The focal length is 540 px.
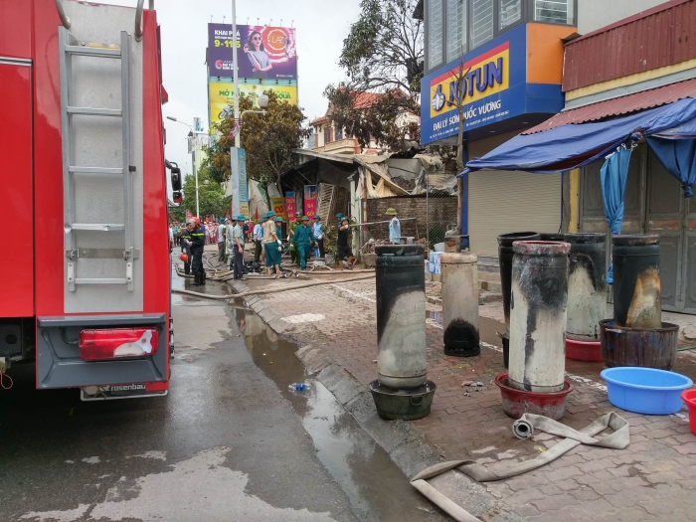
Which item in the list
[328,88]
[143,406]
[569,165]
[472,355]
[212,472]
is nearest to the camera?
[212,472]

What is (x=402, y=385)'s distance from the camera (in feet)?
14.8

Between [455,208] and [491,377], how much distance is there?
12880 millimetres

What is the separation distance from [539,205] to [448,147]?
7.37 meters

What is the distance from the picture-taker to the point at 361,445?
4438mm

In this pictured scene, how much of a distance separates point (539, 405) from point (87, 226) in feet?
11.5

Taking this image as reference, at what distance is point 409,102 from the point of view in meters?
20.9

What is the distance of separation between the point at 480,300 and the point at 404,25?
45.0 feet

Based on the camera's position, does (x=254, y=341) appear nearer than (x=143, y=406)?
No

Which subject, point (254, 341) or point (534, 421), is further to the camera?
point (254, 341)

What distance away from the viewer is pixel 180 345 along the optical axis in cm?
801

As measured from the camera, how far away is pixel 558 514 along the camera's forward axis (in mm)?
3041

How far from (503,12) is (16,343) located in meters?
10.3

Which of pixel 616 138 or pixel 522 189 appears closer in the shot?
pixel 616 138

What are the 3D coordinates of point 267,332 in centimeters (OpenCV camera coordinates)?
(-134, 120, 899)

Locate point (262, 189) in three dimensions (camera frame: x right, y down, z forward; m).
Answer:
(-4.68, -3.94, 29.55)

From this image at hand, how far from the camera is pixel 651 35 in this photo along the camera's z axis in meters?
8.05

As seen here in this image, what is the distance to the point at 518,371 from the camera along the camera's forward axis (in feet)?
13.9

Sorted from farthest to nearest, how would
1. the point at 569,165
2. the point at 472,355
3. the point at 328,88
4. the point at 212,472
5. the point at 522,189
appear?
the point at 328,88 → the point at 522,189 → the point at 569,165 → the point at 472,355 → the point at 212,472

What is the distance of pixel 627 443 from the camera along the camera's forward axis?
3.76 metres

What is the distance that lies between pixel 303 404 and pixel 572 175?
690 cm

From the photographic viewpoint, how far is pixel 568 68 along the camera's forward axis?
32.2 ft

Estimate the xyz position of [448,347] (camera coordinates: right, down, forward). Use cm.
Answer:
(121, 104, 644)
